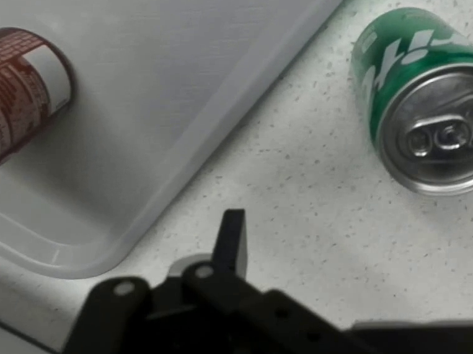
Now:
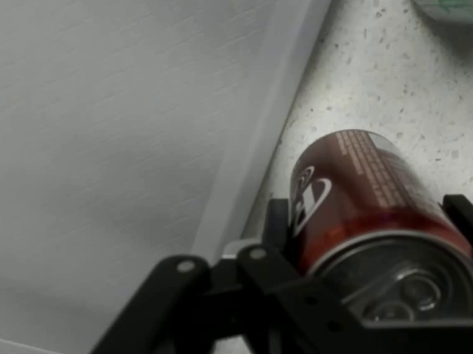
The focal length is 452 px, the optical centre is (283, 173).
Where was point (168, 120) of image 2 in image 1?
[151, 93]
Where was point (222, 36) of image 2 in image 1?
[209, 49]
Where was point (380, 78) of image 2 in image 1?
[316, 118]
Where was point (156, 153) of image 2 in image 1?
[134, 113]
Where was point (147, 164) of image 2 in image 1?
[125, 118]
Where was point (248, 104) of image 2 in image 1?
[213, 104]
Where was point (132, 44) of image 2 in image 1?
[139, 31]
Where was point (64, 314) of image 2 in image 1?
[31, 199]
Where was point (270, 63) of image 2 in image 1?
[237, 83]
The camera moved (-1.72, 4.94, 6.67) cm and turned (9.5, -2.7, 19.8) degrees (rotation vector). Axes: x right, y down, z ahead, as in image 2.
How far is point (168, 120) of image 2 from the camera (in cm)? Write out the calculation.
In image 1: (151, 93)
Lens distortion: small
Without the rotation = (151, 93) rotated by (-9.5, 2.7, -19.8) degrees = (168, 212)
Parallax in y = 212 − 120 = 92 px
Pixels from centre = 212 − 173 = 39 px
Depth = (focal length × move down − pixels from centre × move ahead) ÷ parallax = (452 × 4.94 − 39 × 6.67) ÷ 92 = (2232.88 − 260.13) ÷ 92 = 1972.75 ÷ 92 = 21.4 cm
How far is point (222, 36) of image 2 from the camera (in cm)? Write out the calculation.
In image 1: (209, 49)
Lens distortion: small
Without the rotation = (209, 49) rotated by (-9.5, 2.7, -19.8) degrees = (208, 153)
Parallax in y = 153 − 36 = 117 px
Pixels from centre = 153 − 173 = -20 px
Depth = (focal length × move down − pixels from centre × move ahead) ÷ parallax = (452 × 4.94 − (-20) × 6.67) ÷ 117 = (2232.88 − (-133.4)) ÷ 117 = 2366.28 ÷ 117 = 20.2 cm
